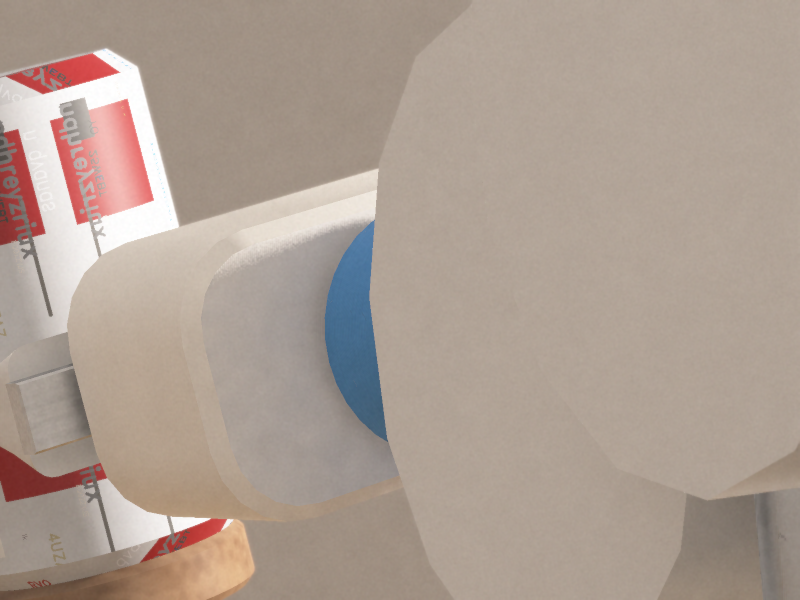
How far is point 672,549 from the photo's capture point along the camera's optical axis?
0.54 m

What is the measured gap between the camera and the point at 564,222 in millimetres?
516

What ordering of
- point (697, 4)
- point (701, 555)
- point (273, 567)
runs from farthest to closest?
point (273, 567) > point (701, 555) > point (697, 4)

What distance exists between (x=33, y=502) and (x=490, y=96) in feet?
1.10

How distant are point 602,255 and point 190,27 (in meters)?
3.31

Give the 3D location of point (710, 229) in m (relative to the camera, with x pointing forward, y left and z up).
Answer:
(0.480, -0.041, 0.009)

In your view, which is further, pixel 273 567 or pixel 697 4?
pixel 273 567

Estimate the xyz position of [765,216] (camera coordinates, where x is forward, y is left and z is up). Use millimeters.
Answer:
(467, -47, 11)

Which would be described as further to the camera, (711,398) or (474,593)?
(474,593)

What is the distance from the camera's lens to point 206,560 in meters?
0.86

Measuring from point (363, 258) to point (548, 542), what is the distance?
13.5 centimetres

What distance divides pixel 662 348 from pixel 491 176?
0.171 ft

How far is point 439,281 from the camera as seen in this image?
60.2cm

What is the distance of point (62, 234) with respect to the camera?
84.0cm

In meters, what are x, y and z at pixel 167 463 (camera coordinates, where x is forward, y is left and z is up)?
(0.718, 0.045, -0.032)

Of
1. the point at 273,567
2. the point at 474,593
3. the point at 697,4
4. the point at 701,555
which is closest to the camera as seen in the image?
the point at 697,4

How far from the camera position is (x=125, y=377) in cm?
72.3

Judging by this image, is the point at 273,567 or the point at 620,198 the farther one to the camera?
the point at 273,567

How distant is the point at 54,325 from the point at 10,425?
0.291 ft

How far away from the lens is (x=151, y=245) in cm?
73.1

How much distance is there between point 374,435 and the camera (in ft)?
2.34

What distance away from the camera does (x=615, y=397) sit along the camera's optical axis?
508 mm

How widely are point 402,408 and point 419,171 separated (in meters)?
0.04
